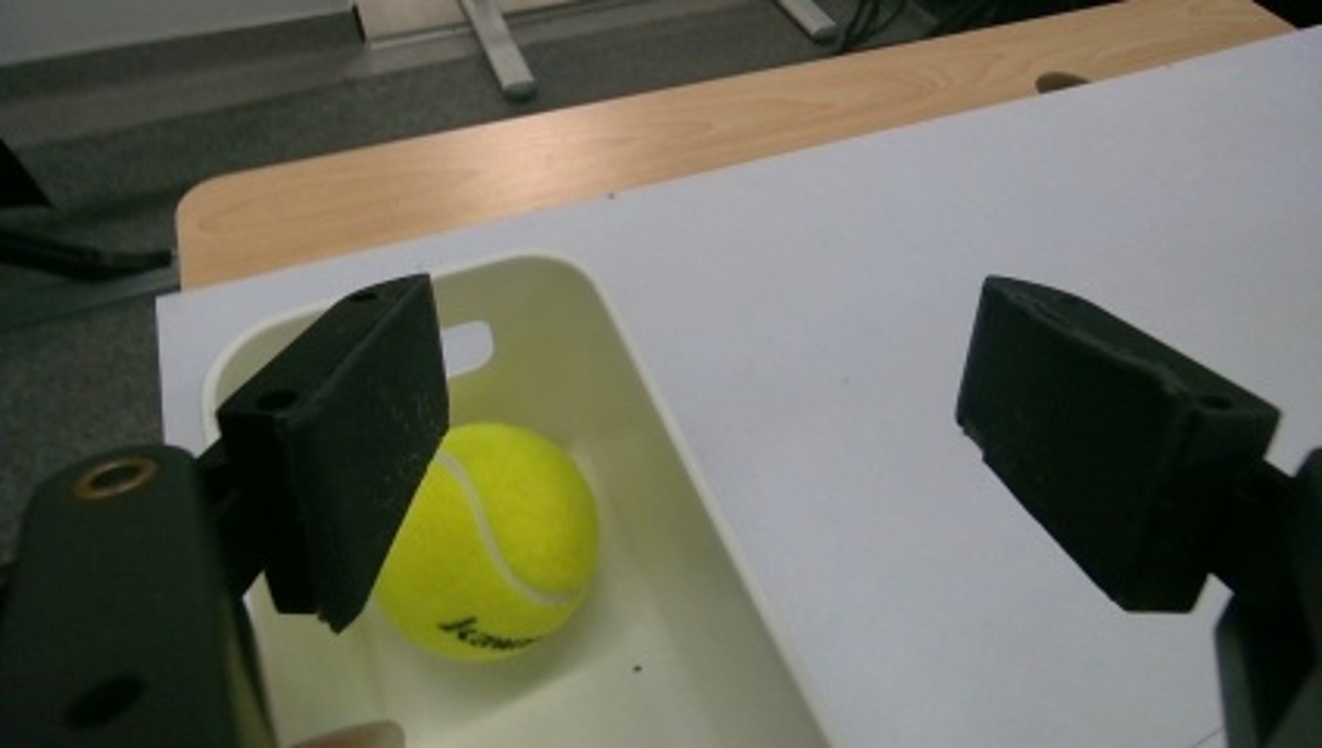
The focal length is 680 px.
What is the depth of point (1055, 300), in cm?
9.2
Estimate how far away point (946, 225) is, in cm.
34.7
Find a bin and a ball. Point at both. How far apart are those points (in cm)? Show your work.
Bin: at (687, 528), depth ≈ 16.6 cm
Ball: at (509, 546), depth ≈ 18.0 cm
Gap in the image plane ≈ 4.7 cm
Depth gap = 18.0 - 16.6 = 1.4 cm
Total distance = sqrt(gap in the image plane^2 + depth gap^2) = sqrt(4.7^2 + 1.4^2) = 4.9 cm
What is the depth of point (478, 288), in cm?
18.9
